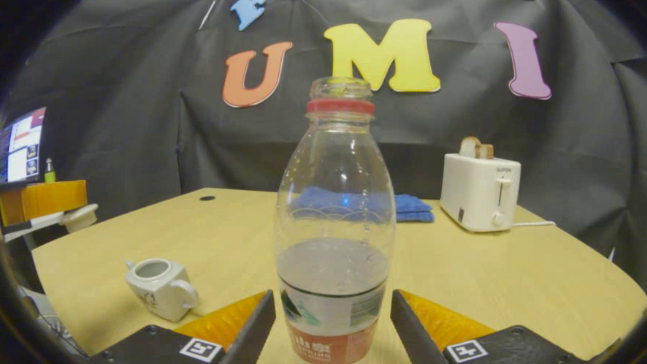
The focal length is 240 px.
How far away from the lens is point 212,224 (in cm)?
48.2

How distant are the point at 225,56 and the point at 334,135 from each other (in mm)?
1160

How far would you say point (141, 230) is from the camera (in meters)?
0.417

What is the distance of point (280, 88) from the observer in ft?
2.593

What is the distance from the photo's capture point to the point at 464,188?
422 mm

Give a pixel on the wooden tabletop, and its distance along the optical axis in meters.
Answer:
[510,281], 0.214 meters

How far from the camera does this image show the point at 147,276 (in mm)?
176

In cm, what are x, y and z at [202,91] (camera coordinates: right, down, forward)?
(-59.6, -50.4, 96.3)

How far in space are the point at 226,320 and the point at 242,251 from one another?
0.905 feet

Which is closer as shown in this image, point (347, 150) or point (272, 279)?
point (347, 150)

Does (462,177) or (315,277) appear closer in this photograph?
(315,277)

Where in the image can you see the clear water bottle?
(335, 229)

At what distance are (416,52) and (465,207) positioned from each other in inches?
20.90

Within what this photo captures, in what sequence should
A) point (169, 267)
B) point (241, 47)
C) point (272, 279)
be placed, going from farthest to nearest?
point (241, 47) > point (272, 279) > point (169, 267)

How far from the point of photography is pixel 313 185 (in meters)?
0.096

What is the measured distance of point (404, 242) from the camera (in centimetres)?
38.5

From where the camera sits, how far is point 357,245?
0.310ft

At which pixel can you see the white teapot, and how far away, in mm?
(160,286), 157 mm

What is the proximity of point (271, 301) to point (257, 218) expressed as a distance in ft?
1.364

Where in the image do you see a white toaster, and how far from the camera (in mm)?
(480, 191), 377 mm

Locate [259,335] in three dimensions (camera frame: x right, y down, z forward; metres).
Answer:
(-0.036, 0.093, 0.098)
